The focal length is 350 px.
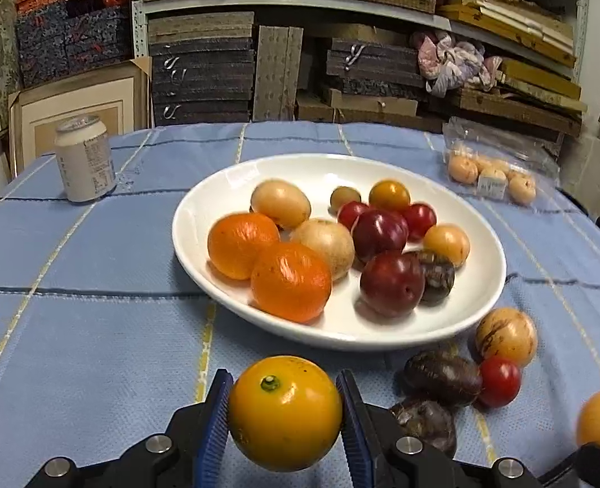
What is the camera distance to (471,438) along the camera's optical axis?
15.1 cm

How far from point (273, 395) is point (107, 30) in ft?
4.899

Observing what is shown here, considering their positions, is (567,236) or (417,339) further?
(567,236)

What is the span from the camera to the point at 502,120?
1.208 meters

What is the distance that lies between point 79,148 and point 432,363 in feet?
1.206

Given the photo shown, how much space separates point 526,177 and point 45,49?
1663 mm

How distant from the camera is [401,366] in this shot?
0.623ft

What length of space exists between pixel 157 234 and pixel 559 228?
0.481 meters

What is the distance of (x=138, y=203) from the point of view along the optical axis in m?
0.335

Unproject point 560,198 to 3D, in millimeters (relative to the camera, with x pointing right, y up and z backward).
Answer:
(430, 91, -454)

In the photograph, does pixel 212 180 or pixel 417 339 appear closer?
pixel 417 339

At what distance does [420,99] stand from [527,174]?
3.217 feet

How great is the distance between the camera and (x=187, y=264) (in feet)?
0.648

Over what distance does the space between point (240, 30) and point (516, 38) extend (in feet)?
3.578

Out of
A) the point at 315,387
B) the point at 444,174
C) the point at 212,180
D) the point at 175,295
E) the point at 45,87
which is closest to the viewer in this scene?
the point at 315,387

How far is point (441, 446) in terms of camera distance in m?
0.128

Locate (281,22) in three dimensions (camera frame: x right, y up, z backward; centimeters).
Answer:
(-5.8, 86.1, -114.5)

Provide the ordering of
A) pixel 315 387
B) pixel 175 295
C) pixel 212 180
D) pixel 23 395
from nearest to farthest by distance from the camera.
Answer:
pixel 315 387, pixel 23 395, pixel 175 295, pixel 212 180

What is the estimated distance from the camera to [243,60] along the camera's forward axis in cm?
115.6

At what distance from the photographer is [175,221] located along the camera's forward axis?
0.237 meters

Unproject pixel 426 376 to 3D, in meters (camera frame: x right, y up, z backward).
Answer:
(0.064, -0.064, -0.154)

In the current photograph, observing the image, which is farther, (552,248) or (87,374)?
(552,248)

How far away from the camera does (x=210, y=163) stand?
42.3cm
